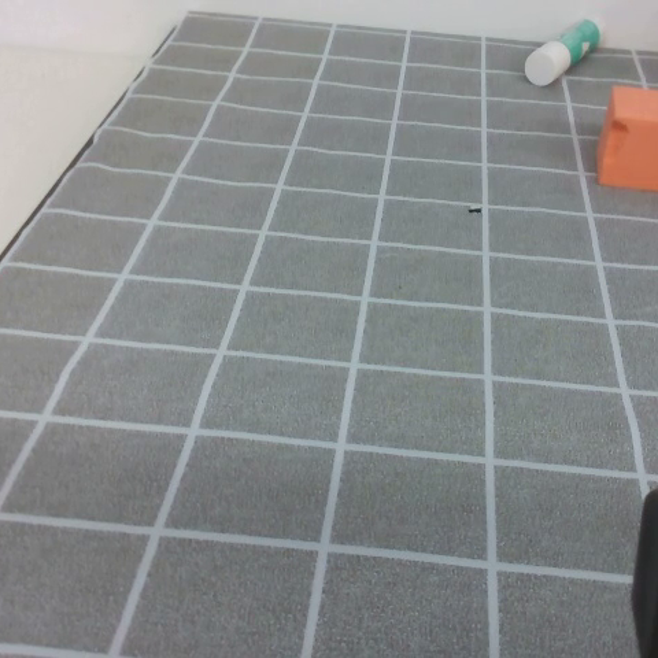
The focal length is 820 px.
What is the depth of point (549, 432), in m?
0.287
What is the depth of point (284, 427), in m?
0.284
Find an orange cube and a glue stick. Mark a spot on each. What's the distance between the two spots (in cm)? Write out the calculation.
Orange cube: at (647, 129), depth ≈ 39.7 cm
Glue stick: at (553, 61), depth ≈ 50.0 cm
Offset in the image plane ≈ 7.1 cm
Depth offset = 50.0 - 39.7 = 10.3 cm
Total distance = sqrt(offset in the image plane^2 + depth offset^2) = sqrt(7.1^2 + 10.3^2) = 12.5 cm
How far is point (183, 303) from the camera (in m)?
0.333
